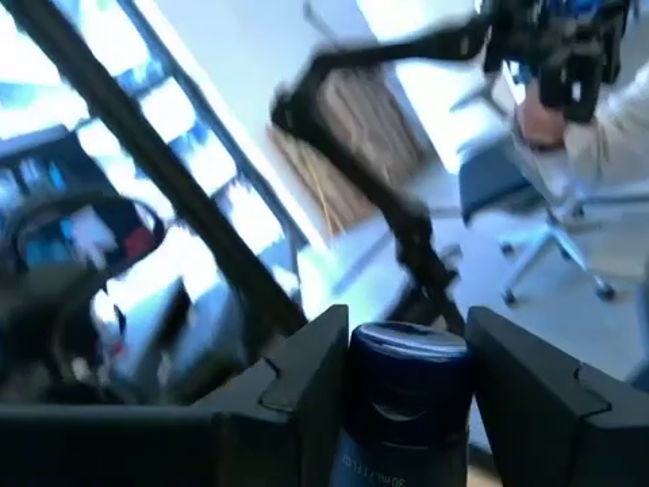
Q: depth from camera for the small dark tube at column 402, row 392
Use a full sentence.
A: Looking through the camera, the small dark tube at column 402, row 392 is about 0.09 m away.
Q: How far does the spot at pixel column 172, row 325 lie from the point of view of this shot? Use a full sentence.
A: The z-distance from the camera to the spot at pixel column 172, row 325 is 1.11 m.
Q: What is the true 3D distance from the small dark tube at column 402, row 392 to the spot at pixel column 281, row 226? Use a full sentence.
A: The distance from the small dark tube at column 402, row 392 to the spot at pixel column 281, row 226 is 3.52 m.
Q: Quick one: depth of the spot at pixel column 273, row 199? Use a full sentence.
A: The z-distance from the camera to the spot at pixel column 273, row 199 is 3.56 m.
